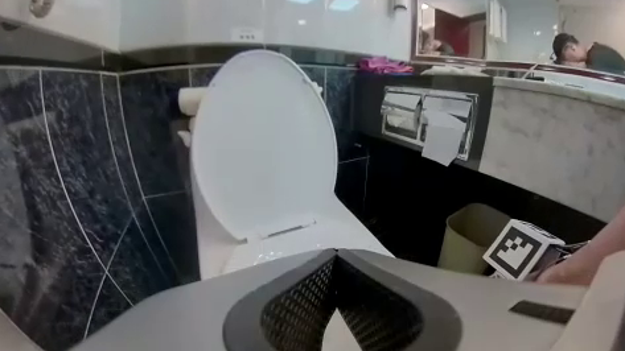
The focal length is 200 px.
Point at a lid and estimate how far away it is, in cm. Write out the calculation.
Pixel: (263, 141)
Edge pixels: (192, 163), (330, 122)
Apparent size = √((330 − 192)² + (163 − 122)²) = 144 px
Real size ≈ 34.7 cm
Depth = focal length × real size / apparent size = 200 × 34.7 / 144 = 48.2 cm
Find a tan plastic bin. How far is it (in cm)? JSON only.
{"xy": [475, 227], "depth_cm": 71.5}
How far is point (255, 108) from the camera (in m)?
0.446
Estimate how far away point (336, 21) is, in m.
0.687
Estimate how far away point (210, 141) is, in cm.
39.6
